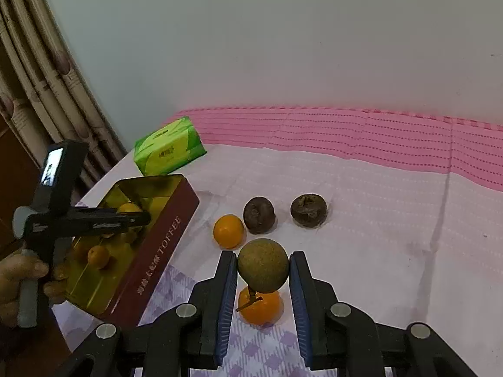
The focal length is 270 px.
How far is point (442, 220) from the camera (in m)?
0.24
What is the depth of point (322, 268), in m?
0.26
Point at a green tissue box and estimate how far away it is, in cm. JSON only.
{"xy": [173, 145], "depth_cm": 47.7}
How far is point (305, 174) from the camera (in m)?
0.37
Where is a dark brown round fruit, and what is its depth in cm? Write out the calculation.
Position in the image: (260, 216)
Edges: (243, 219), (274, 211)
Size in pixels = sqrt((274 - 243)**2 + (219 - 211)**2) = 32 px
True size ~ 3.8 cm
Distance from the camera = focal length * true size / size in pixels = 270 * 3.8 / 32 = 32.1 cm
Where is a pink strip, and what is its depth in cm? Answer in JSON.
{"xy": [455, 139], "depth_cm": 32.0}
